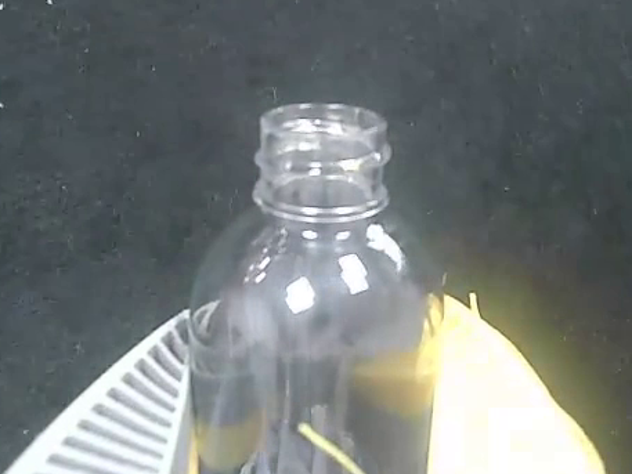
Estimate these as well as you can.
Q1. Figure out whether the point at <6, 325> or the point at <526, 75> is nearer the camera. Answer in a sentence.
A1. It looks like the point at <6, 325> is nearer.

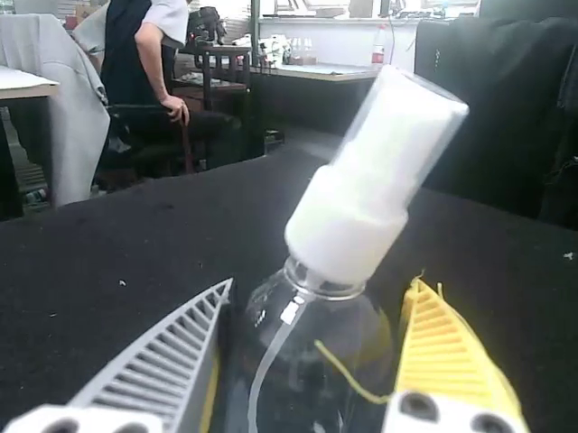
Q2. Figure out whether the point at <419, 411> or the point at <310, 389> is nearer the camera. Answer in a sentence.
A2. It looks like the point at <419, 411> is nearer.

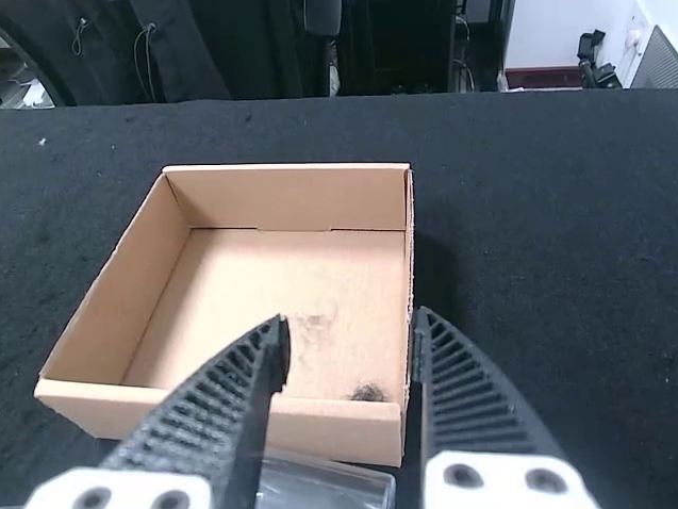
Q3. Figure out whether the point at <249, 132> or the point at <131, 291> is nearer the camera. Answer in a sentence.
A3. It looks like the point at <131, 291> is nearer.

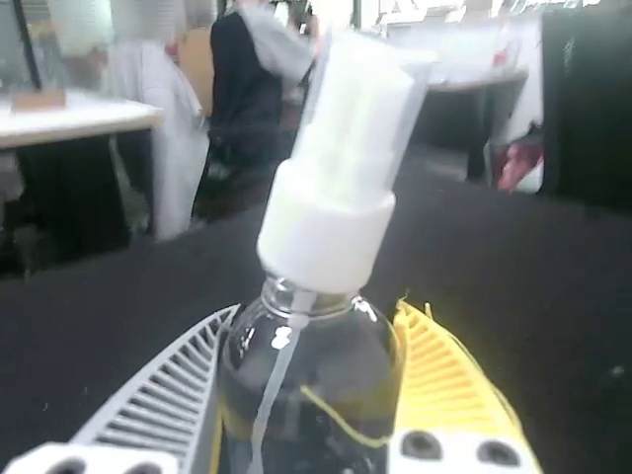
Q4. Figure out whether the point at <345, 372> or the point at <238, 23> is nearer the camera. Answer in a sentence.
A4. It looks like the point at <345, 372> is nearer.

